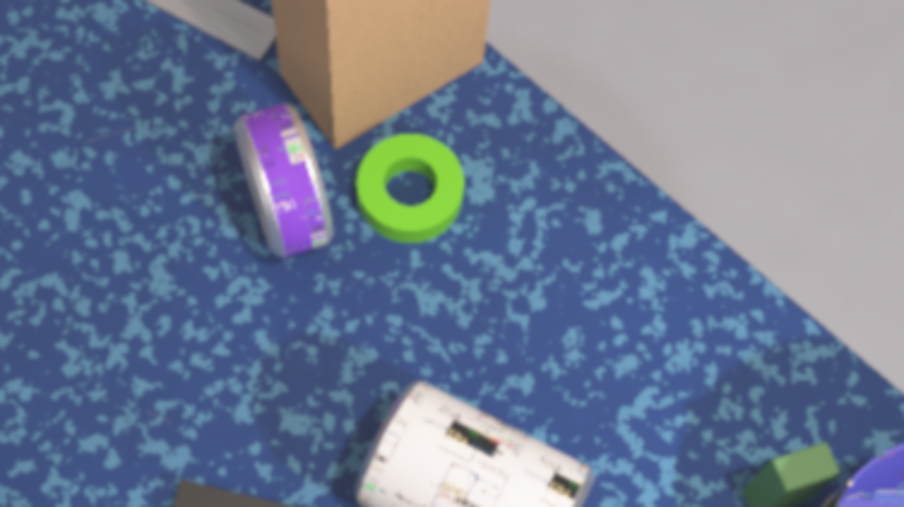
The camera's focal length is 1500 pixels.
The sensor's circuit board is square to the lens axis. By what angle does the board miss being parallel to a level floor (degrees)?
~22°.
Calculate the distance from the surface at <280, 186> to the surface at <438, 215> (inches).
~4.3 inches.
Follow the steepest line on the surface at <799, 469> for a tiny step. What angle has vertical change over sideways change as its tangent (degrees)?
~1°.
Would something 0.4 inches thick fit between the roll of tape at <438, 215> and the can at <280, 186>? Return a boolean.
True
